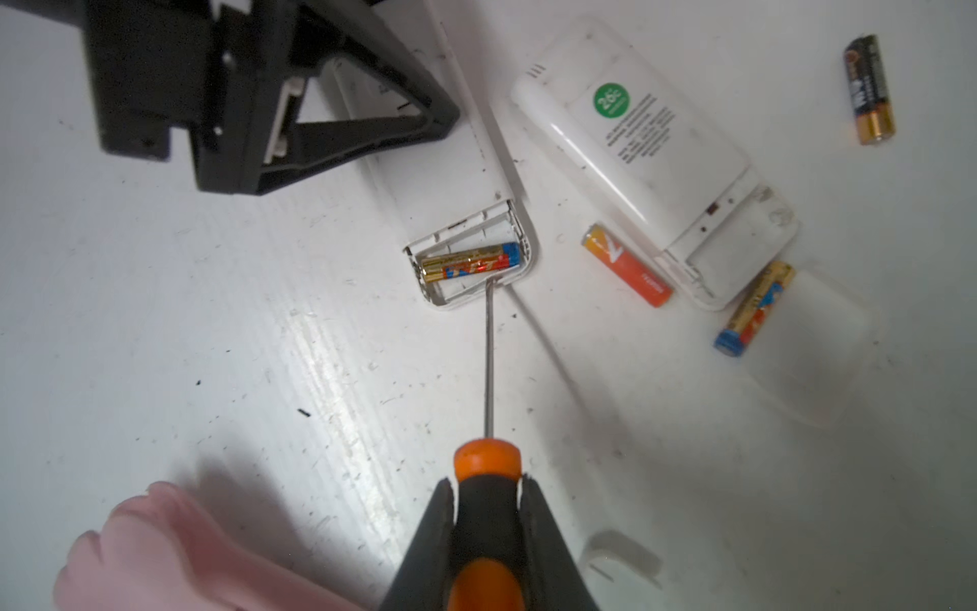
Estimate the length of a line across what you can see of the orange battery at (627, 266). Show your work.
True size ≈ 4.3 cm
Edges: (587, 231), (667, 301)
Size in the image = √((667 − 587)² + (301 − 231)²) = 106 px
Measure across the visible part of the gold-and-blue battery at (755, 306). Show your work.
True size ≈ 4.4 cm
Edges: (724, 353), (786, 263)
Size in the image = √((786 − 724)² + (353 − 263)²) = 109 px
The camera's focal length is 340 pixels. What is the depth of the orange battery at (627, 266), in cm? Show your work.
Distance = focal length × true size / size in the image = 340 × 4.3 / 106 = 13.8 cm
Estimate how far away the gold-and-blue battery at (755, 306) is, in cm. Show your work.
Distance = focal length × true size / size in the image = 340 × 4.4 / 109 = 13.7 cm
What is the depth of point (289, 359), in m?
0.158
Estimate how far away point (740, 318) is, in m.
0.142
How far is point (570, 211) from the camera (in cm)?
15.8
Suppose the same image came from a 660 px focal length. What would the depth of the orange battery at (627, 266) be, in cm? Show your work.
Distance = focal length × true size / size in the image = 660 × 4.3 / 106 = 26.8 cm
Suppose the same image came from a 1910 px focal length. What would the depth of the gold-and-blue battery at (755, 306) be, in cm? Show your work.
Distance = focal length × true size / size in the image = 1910 × 4.4 / 109 = 77.1 cm
